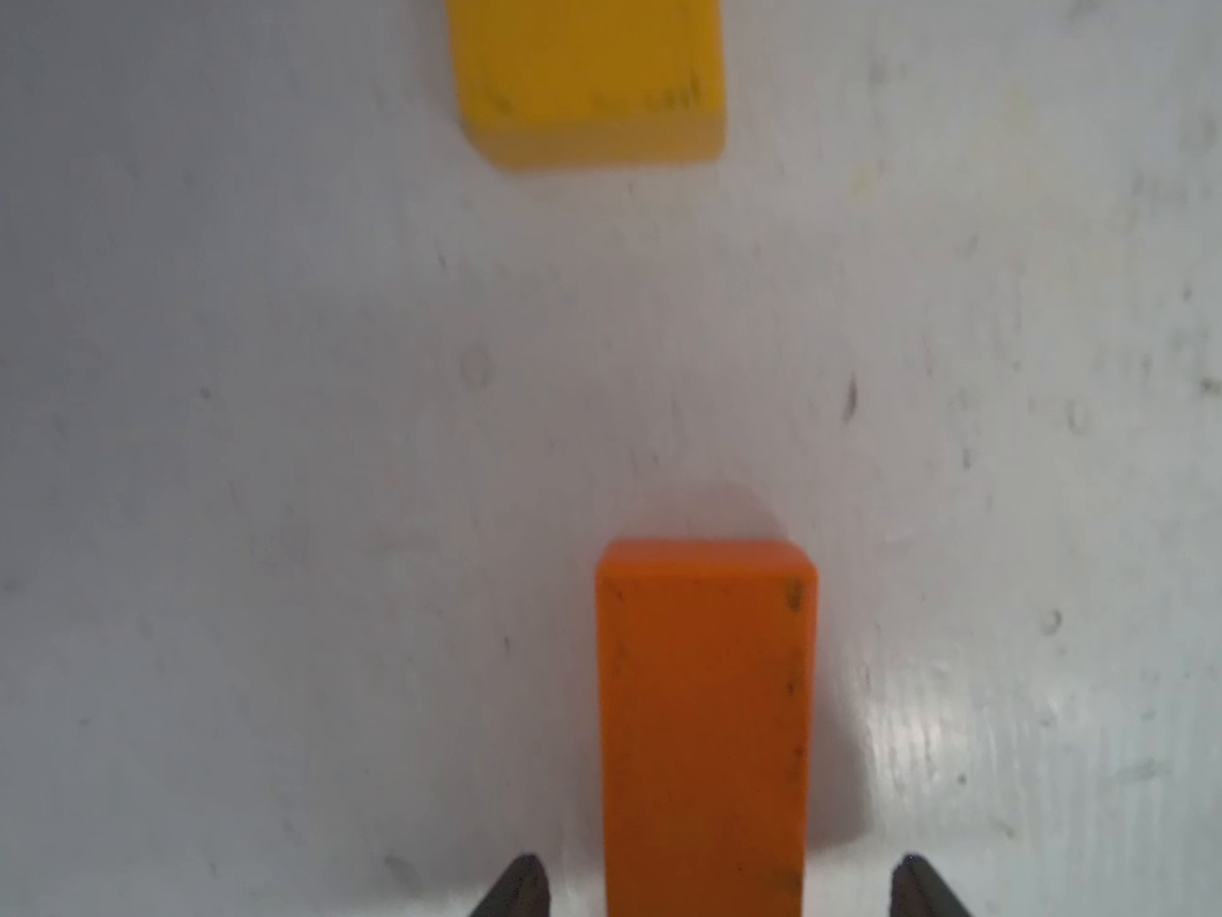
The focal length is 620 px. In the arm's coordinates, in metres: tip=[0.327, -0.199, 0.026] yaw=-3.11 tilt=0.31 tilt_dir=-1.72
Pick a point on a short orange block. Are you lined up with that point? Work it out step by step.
Short orange block: at (701, 744)
Going straight down, the gripper lands at: (687, 869)
Gap right in the image ≈ 0.001 m
Gap up in the image ≈ 0.026 m
Image right, in the arm's axes = (cos(yaw), sin(yaw)) = (cos(-3.11), sin(-3.11)) = (-1.000, -0.032)
Image up, in the arm's axes = (-sin(yaw), cos(yaw)) = (0.032, -1.000)
Move = gap right * image right + gap up * image up = 0.001 * (-1.000, -0.032) + 0.026 * (0.032, -1.000) = (0.000, -0.026) m
Target = tip + move = (0.327, -0.199) + (0.000, -0.026) = (0.327, -0.225) m
Distance to move = sqrt(0.000^2 + (-0.026)^2) = 0.026 m
Lined up (within 0.02 m)? 0.026 >= 0.02, so no
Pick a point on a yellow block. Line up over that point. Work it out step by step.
Yellow block: at (586, 35)
Going straight down, the gripper lands at: (687, 869)
Gap right in the image ≈ -0.012 m
Gap up in the image ≈ 0.101 m
Image right, in the arm's axes = (cos(yaw), sin(yaw)) = (cos(-3.11), sin(-3.11)) = (-1.000, -0.032)
Image up, in the arm's axes = (-sin(yaw), cos(yaw)) = (0.032, -1.000)
Move = gap right * image right + gap up * image up = -0.012 * (-1.000, -0.032) + 0.101 * (0.032, -1.000) = (0.015, -0.101) m
Target = tip + move = (0.327, -0.199) + (0.015, -0.101) = (0.342, -0.300) m
Distance to move = sqrt(0.015^2 + (-0.101)^2) = 0.102 m
Lined up before the move (within 0.02 m)? 0.102 >= 0.02, so no
